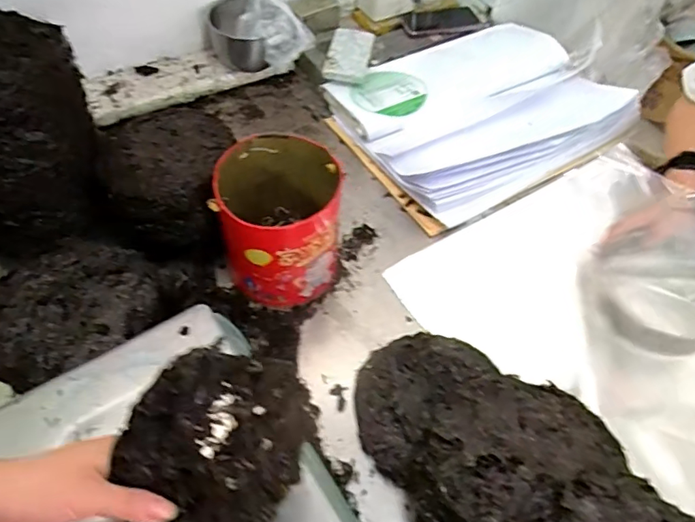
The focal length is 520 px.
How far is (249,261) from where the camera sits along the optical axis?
65.9 centimetres

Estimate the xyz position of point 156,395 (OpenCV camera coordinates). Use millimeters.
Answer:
(-129, 91, 348)

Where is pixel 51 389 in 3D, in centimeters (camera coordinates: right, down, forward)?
(-28.0, 12.1, 48.5)

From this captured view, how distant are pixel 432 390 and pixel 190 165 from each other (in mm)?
443

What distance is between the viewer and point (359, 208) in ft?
2.804

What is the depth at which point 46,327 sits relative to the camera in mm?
605

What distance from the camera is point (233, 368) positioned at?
0.354 metres

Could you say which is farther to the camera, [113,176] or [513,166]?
[513,166]

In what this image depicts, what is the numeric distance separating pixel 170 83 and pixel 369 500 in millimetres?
799

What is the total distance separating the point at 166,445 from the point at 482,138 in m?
0.819

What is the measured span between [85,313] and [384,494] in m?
0.415

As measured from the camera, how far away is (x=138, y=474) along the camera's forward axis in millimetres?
352

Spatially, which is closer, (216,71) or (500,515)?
(500,515)

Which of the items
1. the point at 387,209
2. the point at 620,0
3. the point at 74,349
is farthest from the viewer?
the point at 620,0

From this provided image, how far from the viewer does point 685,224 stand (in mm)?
784

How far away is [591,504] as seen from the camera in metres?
0.482

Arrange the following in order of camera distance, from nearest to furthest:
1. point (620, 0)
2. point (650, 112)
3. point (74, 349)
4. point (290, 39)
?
point (74, 349), point (290, 39), point (620, 0), point (650, 112)

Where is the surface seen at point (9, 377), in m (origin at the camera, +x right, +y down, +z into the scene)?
(-0.382, 0.132, 0.578)

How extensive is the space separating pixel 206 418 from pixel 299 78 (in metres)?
0.818

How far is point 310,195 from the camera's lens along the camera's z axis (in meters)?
0.801

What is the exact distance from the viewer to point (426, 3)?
1.171 m

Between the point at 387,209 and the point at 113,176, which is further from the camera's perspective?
the point at 387,209

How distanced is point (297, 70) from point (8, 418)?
0.783 meters
